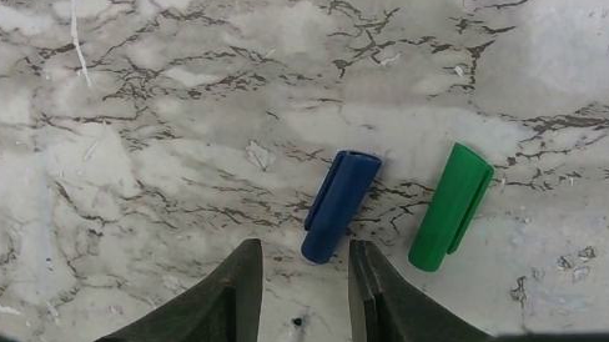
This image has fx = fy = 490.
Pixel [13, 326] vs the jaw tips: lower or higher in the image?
lower
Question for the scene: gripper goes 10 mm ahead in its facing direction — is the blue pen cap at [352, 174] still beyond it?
yes
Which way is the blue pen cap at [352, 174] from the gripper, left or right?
right
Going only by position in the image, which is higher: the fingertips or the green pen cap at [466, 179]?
the green pen cap at [466, 179]
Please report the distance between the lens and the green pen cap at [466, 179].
147 mm
